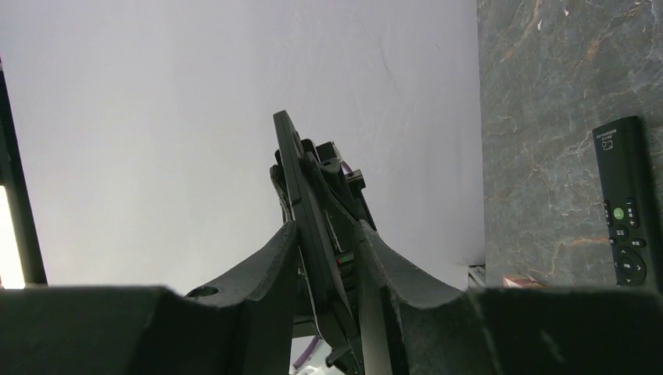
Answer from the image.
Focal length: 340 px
Could you tell me how far to the left or right the remote control at (x=625, y=169) is from the fingers? Tell me briefly.
About 0.223m to the right, I think.
how far ahead along the gripper direction is the remote control at (x=625, y=169)
Tell me briefly.
The remote control at (x=625, y=169): 0.088m.
